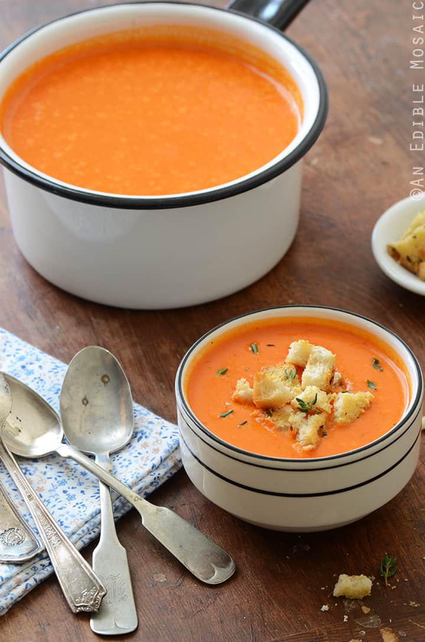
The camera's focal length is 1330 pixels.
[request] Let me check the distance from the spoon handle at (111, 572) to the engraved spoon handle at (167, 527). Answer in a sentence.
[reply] Measured in 3D, the distance from the spoon handle at (111, 572) to the engraved spoon handle at (167, 527) is 3.7 cm.
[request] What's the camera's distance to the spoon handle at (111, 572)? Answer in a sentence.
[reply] The spoon handle at (111, 572) appears at a camera distance of 66.5 cm.
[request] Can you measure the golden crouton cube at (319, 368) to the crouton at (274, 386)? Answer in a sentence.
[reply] A string stretched from the golden crouton cube at (319, 368) to the crouton at (274, 386) would measure 2.9 cm.
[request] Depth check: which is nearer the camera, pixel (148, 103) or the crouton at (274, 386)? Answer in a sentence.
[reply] Out of pixel (148, 103) and the crouton at (274, 386), closest to the camera is the crouton at (274, 386).
